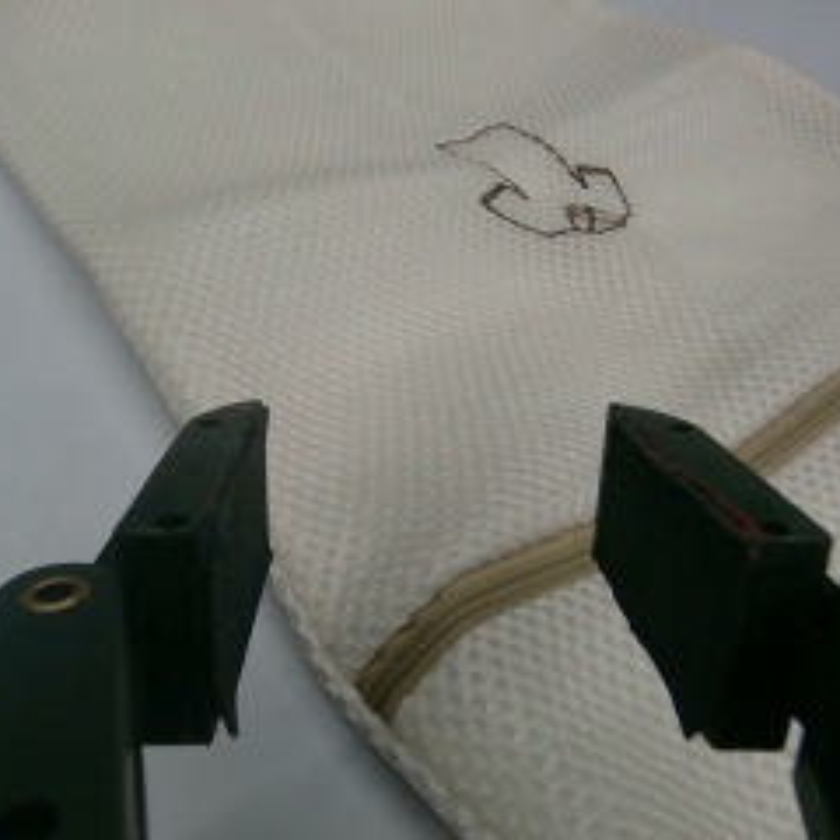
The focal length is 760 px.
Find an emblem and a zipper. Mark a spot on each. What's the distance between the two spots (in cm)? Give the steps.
Emblem: at (537, 180), depth ≈ 26.0 cm
Zipper: at (547, 565), depth ≈ 15.7 cm
Gap in the image plane ≈ 11.5 cm
Depth gap = 26.0 - 15.7 = 10.3 cm
Distance = √(gap in the image plane² + depth gap²) = √(11.5² + 10.3²) = 15.4 cm
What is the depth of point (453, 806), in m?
0.11
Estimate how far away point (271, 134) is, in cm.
26.0
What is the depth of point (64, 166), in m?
0.23
